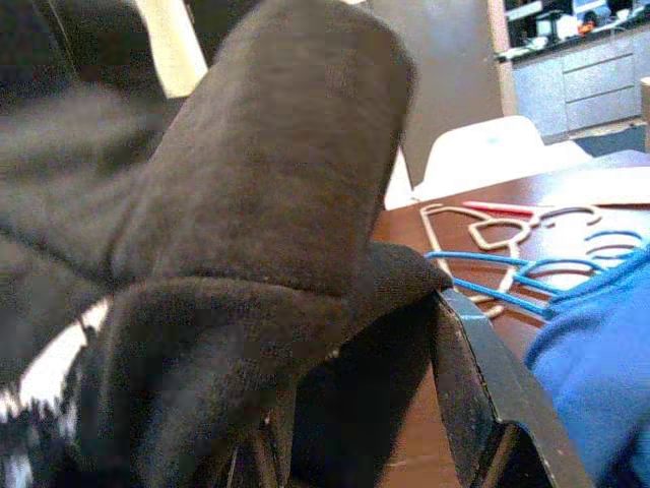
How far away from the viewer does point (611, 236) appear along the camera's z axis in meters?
0.390

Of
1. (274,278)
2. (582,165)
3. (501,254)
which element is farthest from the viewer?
(582,165)

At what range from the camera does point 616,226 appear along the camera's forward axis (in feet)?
1.318

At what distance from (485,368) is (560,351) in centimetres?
12.6

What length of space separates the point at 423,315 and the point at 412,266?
21 mm

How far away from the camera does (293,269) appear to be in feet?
0.216

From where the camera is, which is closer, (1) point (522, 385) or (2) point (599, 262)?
(1) point (522, 385)

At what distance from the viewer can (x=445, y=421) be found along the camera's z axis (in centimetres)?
8.8

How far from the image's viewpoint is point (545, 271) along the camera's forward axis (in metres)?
0.382

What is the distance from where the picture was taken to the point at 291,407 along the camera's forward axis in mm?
67

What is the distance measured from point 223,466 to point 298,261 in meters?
0.034

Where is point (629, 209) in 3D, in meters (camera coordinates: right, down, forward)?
(0.313, -0.029, 0.424)

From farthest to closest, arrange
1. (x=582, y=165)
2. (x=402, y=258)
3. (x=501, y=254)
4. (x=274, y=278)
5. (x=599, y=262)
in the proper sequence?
(x=582, y=165)
(x=501, y=254)
(x=599, y=262)
(x=402, y=258)
(x=274, y=278)

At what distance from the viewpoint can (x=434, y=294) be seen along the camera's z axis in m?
0.096

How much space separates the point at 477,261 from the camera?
0.444 meters

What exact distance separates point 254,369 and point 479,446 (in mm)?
39

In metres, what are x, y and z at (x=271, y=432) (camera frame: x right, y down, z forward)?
(-0.008, 0.030, 0.065)

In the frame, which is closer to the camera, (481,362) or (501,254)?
(481,362)

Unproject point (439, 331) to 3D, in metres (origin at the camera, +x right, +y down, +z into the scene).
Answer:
(0.025, 0.021, 0.091)

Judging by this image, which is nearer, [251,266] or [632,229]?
[251,266]

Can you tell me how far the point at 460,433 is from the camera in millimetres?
78

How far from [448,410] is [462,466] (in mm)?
12
